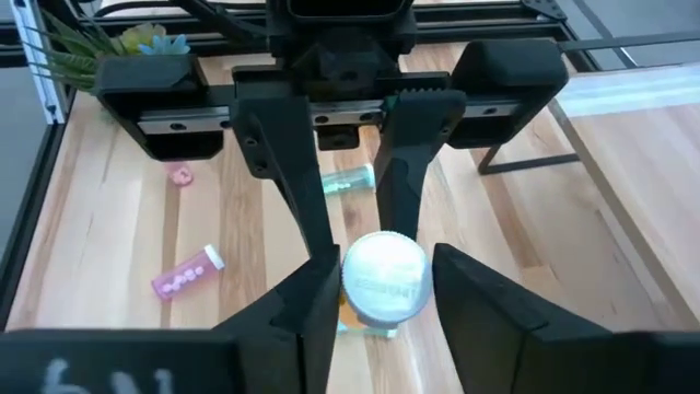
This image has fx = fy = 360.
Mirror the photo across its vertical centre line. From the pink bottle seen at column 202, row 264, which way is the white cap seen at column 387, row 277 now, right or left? Left
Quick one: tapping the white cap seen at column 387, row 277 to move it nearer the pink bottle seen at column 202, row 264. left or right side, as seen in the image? Right
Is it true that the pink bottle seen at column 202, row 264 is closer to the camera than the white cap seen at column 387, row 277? No
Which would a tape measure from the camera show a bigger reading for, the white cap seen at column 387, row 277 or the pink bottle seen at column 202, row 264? The pink bottle
